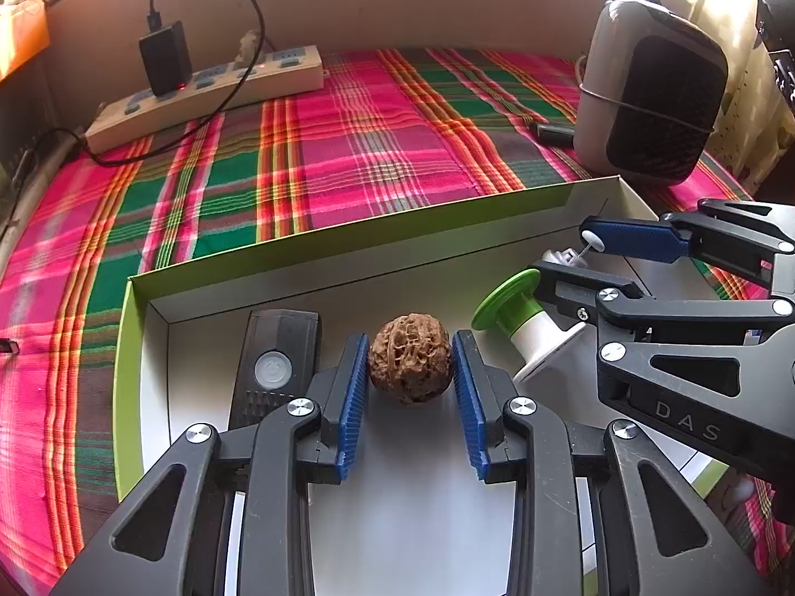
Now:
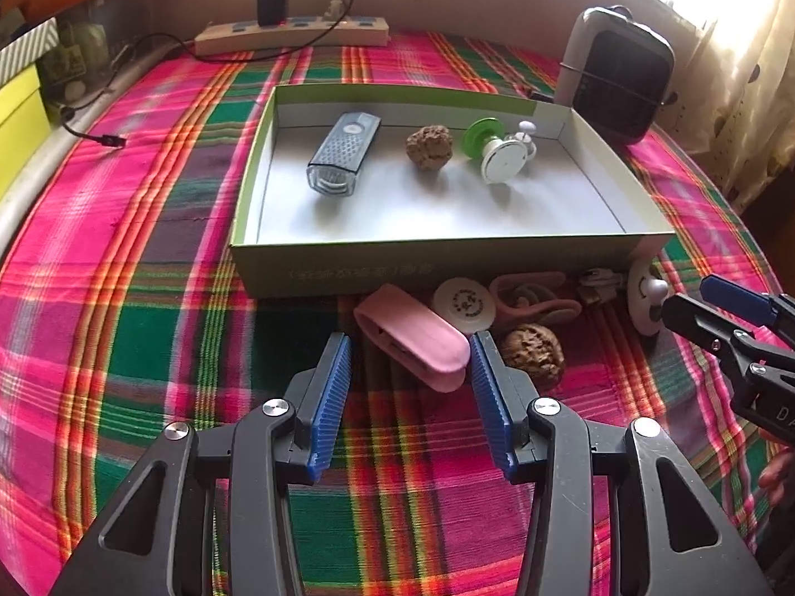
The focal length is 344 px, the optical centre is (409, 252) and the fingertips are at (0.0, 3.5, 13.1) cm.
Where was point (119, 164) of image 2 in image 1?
[20, 385]
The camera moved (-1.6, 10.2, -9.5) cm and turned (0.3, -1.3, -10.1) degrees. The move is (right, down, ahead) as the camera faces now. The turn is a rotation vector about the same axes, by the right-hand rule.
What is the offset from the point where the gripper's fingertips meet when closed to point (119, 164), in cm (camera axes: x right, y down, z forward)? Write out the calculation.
Same point in image 1: (20, 385)
Lens distortion: too large to triangulate
Estimated depth: about 18.3 cm
Right of the camera: about -21.7 cm
Down from the camera: about -6.6 cm
From the fingertips = (right, down, depth) - fingertips = (-21.7, -6.6, 18.3) - (0.0, 3.5, 13.1) = (-21.7, -10.1, 5.2) cm
Would the fingertips close on that exact spot? no
